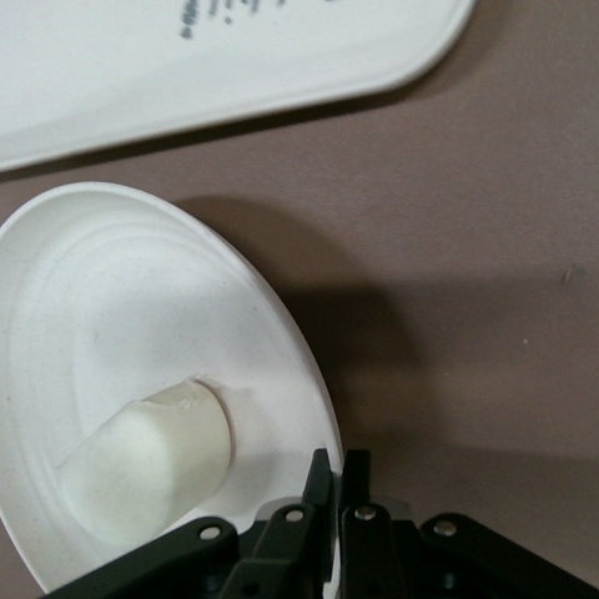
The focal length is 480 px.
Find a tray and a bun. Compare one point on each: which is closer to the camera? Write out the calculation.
Tray: at (159, 74), depth ≈ 18.8 cm
Bun: at (146, 461), depth ≈ 15.7 cm
Comparison: 15.7 < 18.8
Answer: bun
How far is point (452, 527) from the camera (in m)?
0.109
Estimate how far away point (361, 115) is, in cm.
16.3
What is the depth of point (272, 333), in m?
0.166
